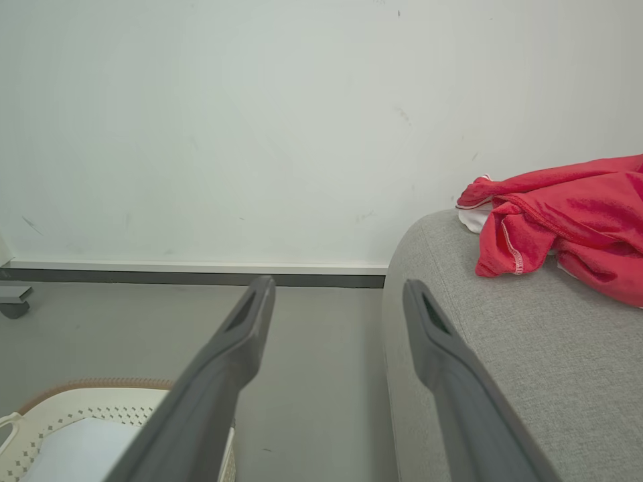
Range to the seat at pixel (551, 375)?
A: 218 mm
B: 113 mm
A: 218 mm
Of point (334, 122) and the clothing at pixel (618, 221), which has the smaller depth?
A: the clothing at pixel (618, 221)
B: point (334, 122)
A: the clothing at pixel (618, 221)
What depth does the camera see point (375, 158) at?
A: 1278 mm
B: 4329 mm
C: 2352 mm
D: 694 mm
D: 694 mm
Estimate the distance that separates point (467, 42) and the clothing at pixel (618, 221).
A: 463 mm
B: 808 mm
A: 463 mm
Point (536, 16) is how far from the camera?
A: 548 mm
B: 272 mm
A: 548 mm
